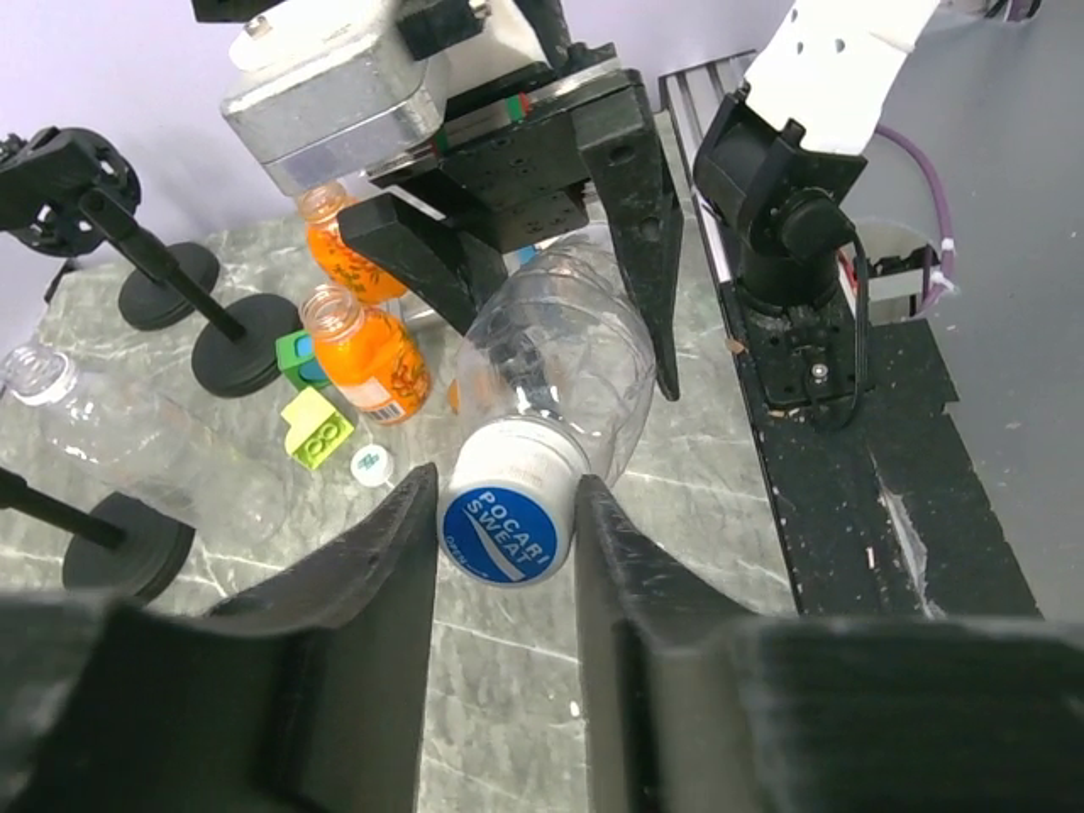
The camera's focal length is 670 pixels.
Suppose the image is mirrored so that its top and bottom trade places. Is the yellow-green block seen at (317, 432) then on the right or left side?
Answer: left
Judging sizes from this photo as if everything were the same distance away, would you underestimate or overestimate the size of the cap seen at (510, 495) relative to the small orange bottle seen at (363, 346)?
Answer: overestimate
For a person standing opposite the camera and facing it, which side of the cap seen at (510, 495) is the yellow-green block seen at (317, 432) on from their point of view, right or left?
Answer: right
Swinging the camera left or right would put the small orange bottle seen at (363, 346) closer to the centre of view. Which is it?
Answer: left
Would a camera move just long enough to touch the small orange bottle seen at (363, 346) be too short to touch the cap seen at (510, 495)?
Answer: no
